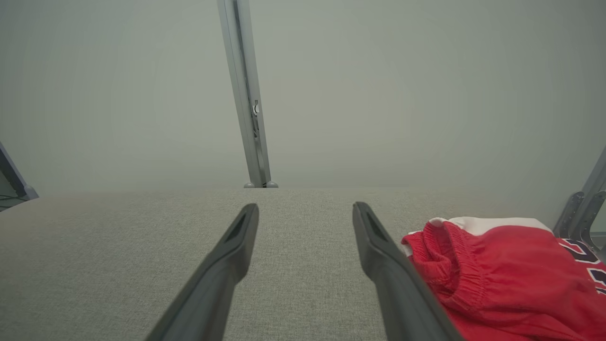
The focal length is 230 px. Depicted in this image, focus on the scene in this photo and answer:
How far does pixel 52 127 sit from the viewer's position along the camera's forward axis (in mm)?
782

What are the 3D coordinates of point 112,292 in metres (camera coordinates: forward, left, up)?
(0.257, 0.214, -0.118)

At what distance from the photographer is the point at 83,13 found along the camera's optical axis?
0.613 metres

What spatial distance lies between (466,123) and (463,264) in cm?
59.9

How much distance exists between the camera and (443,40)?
558 millimetres

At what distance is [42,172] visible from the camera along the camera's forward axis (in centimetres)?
87.9

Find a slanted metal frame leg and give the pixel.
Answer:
[580,212]

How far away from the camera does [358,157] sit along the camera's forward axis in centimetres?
72.5

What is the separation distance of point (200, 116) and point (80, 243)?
0.486m

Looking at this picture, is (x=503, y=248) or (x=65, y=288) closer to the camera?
(x=503, y=248)

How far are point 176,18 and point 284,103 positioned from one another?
0.354 m

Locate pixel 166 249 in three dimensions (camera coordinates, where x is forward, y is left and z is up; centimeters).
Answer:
(31.5, 18.5, -8.3)

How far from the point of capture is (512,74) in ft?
1.850

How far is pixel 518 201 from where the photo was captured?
2.334 ft

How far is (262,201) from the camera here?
428mm

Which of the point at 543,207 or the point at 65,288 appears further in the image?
the point at 543,207

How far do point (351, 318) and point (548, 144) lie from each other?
0.797 metres

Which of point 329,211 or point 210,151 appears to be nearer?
point 329,211

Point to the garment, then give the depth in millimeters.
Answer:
(501,274), 187 millimeters
